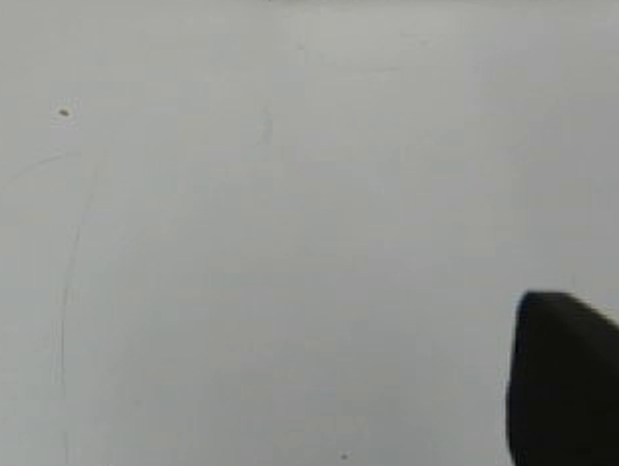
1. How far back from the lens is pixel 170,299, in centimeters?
It's 41.7 centimeters away.
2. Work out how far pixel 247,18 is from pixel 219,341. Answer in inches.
approx 7.8 inches
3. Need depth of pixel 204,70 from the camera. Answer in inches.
Approximately 19.6 inches.
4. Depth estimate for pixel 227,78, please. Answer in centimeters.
Depth: 49.6 centimeters.
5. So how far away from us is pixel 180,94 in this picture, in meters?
The camera is 0.488 meters from pixel 180,94.
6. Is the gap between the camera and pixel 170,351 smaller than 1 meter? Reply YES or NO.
YES
